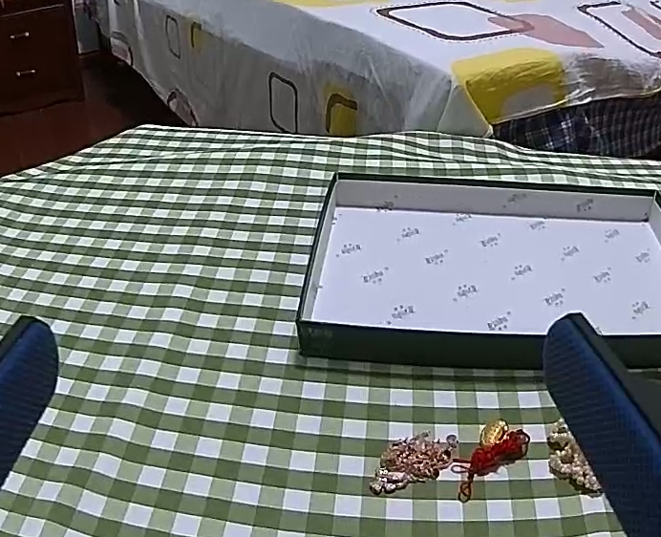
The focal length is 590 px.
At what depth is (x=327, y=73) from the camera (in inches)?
35.24

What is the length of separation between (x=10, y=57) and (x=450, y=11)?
1700 millimetres

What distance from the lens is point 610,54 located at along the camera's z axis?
882mm

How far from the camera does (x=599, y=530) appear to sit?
29.2cm

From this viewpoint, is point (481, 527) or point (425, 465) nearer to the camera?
point (481, 527)

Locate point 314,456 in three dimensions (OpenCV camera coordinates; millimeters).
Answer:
(-9, 115, 347)

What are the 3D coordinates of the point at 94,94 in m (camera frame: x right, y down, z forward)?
(-0.959, -0.681, 2.160)

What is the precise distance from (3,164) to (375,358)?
5.671 ft

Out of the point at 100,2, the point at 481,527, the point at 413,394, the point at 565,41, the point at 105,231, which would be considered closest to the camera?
the point at 481,527

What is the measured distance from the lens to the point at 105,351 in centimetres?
40.8

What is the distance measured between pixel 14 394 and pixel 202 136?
0.688 metres

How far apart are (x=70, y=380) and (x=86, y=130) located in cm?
174.1

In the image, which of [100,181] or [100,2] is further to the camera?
[100,2]

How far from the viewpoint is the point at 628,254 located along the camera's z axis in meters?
0.498

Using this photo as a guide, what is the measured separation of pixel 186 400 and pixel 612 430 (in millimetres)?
326

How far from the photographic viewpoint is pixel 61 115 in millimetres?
1992

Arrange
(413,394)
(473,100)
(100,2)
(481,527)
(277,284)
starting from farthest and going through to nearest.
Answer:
1. (100,2)
2. (473,100)
3. (277,284)
4. (413,394)
5. (481,527)

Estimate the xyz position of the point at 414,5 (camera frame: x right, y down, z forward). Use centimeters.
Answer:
(15.7, -47.2, 98.2)

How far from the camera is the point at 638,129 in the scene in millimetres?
1020

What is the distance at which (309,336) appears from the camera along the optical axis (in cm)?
39.8

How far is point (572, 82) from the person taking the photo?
80.3 centimetres

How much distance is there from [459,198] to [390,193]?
67mm

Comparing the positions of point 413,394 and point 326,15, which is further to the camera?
point 326,15
